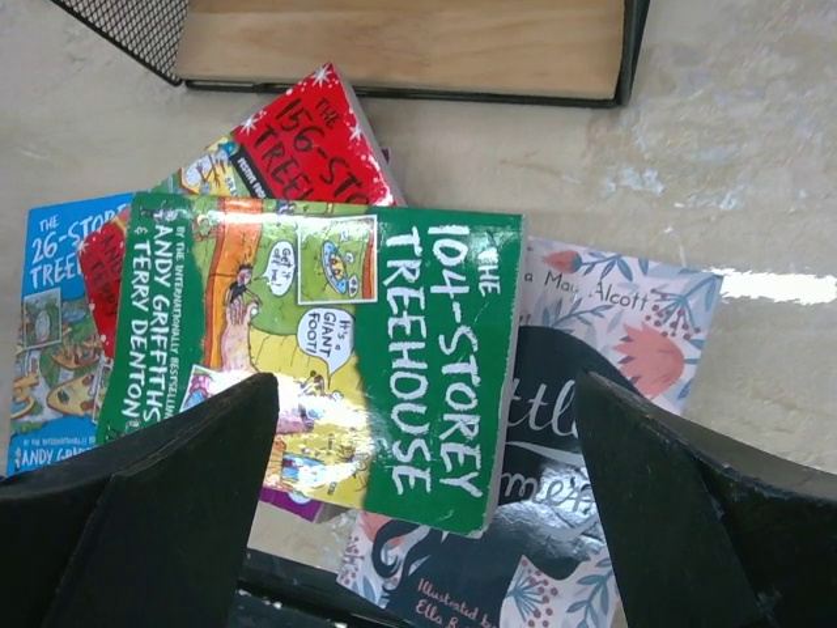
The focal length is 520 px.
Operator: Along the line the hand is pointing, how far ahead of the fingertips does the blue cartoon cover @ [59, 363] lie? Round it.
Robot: approx. 5 inches
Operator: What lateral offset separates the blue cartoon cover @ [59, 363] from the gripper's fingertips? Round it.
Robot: left: 10 inches
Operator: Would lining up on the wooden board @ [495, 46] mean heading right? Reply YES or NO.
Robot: YES
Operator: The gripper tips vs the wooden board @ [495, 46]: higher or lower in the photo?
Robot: lower
